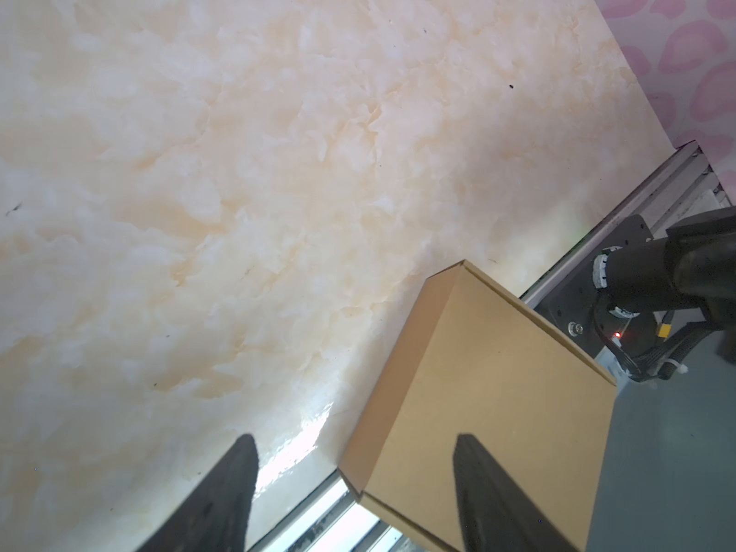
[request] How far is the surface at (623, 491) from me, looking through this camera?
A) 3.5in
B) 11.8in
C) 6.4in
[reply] B
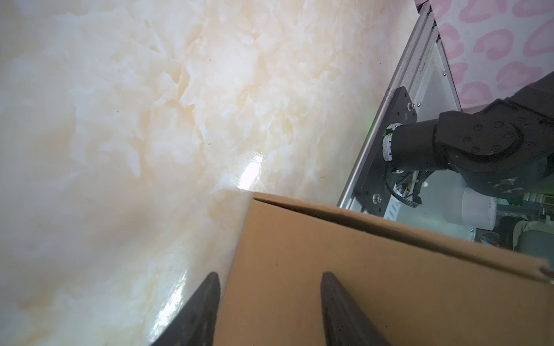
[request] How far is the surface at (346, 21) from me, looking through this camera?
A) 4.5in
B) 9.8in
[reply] B
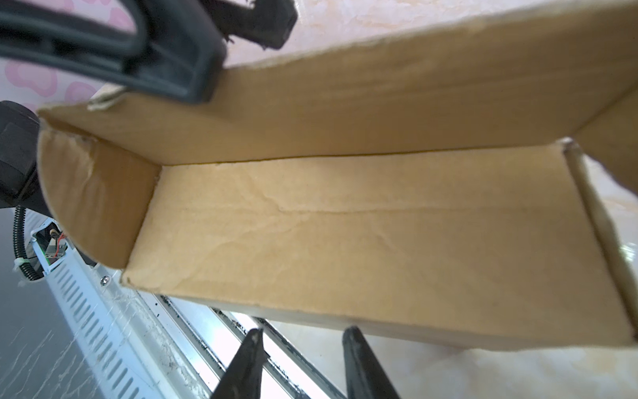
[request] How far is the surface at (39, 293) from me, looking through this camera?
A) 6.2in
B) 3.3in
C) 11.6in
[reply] C
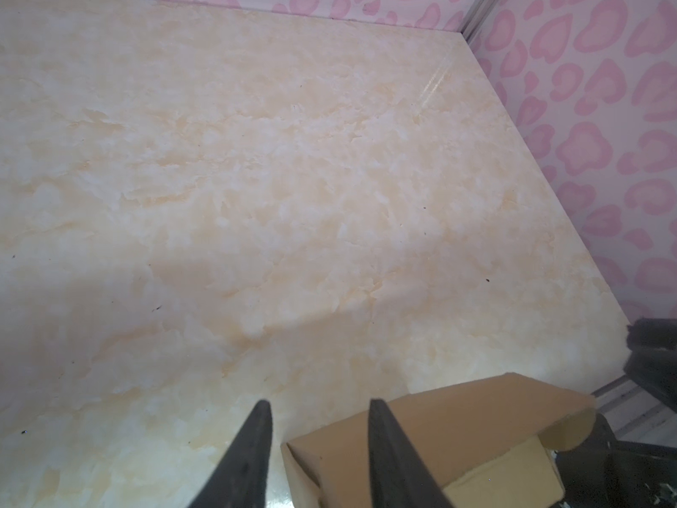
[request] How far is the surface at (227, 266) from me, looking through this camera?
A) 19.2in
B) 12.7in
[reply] B
